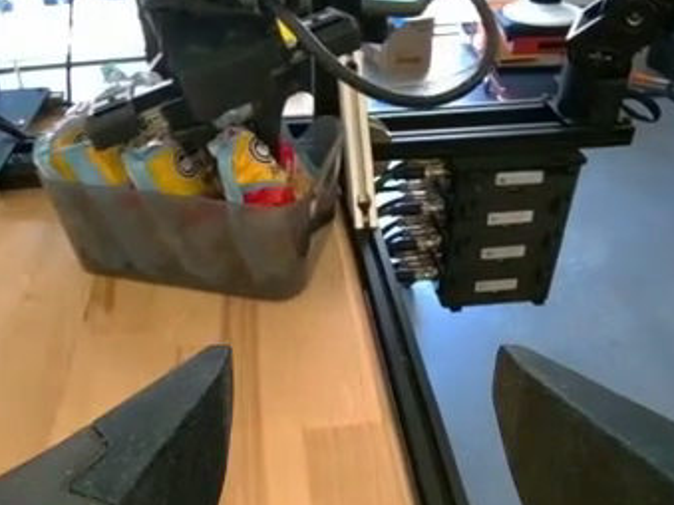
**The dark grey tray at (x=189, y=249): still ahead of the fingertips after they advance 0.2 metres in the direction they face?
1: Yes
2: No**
1

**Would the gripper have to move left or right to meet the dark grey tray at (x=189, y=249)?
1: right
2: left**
2

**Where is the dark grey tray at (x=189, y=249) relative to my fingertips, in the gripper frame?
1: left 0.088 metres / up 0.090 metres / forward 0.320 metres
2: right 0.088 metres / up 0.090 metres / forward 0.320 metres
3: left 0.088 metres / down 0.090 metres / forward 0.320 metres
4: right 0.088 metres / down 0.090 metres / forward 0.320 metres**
3

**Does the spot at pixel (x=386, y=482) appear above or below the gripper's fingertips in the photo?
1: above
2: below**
2

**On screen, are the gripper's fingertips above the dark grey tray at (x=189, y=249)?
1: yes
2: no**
2

